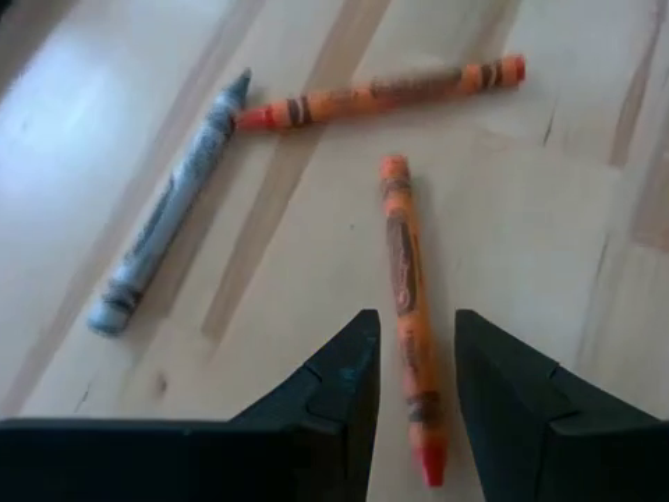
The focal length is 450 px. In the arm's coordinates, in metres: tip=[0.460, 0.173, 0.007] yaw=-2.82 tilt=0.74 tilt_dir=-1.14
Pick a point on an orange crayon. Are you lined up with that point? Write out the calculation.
Orange crayon: pixel (406, 285)
Spot straight below the gripper: (423, 339)
Offset right in the image ≈ -0.004 m
Offset up in the image ≈ 0.014 m
Image right, in the arm's axes = (cos(yaw), sin(yaw)) = (cos(-2.82), sin(-2.82)) = (-0.949, -0.316)
Image up, in the arm's axes = (-sin(yaw), cos(yaw)) = (0.316, -0.949)
Move = offset right × image right + offset up × image up = -0.004 × (-0.949, -0.316) + 0.014 × (0.316, -0.949) = (0.008, -0.012) m
Target = tip + move = (0.460, 0.173) + (0.008, -0.012) = (0.468, 0.161) m
Distance to move = √(0.008² + (-0.012)²) = 0.014 m
Lined up (within 0.02 m)? 0.014 < 0.02, so yes
